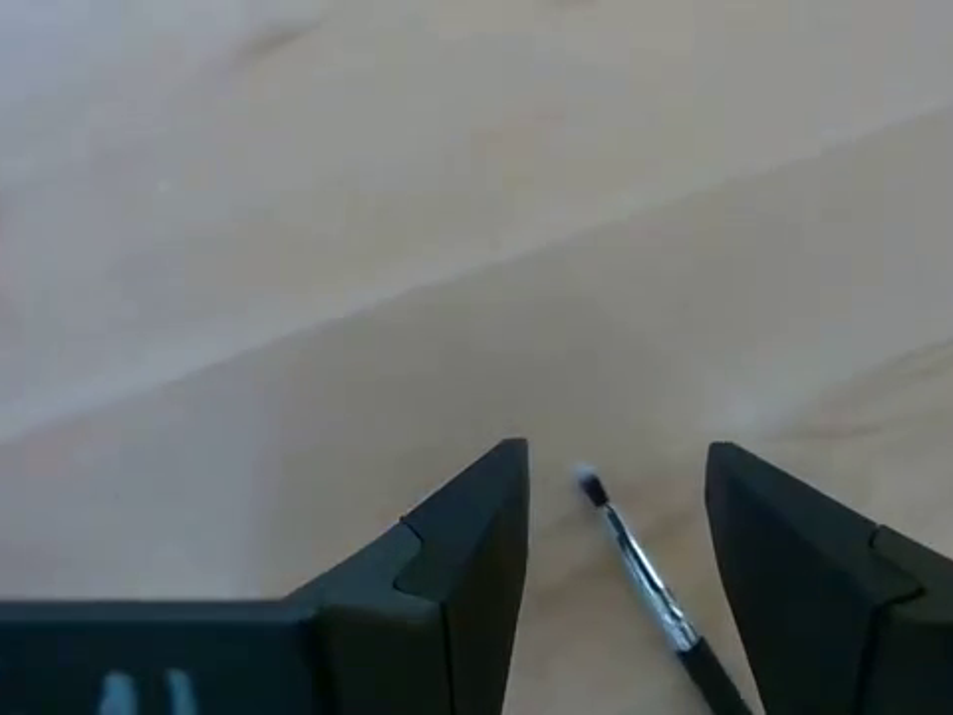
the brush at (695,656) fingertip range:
0.045m
